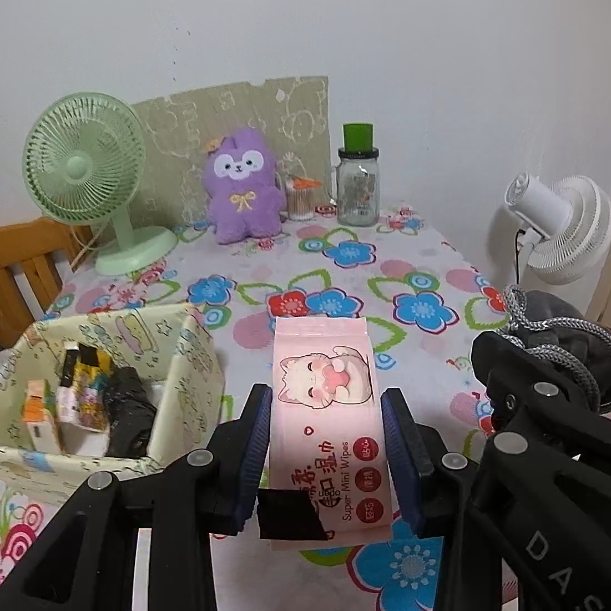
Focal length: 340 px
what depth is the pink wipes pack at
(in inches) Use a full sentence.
The pink wipes pack lies at roughly 4.6 in from the camera.
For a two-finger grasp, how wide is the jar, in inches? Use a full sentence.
Side to side, the width of the jar is about 3.0 in.
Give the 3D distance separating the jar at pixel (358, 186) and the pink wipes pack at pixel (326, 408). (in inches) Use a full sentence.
The straight-line distance between the jar and the pink wipes pack is 20.4 in.
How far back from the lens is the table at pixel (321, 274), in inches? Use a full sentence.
The z-distance from the camera to the table is 18.9 in.
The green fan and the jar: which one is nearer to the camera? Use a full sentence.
Looking at the green fan and the jar, what sits nearer the lens is the green fan.
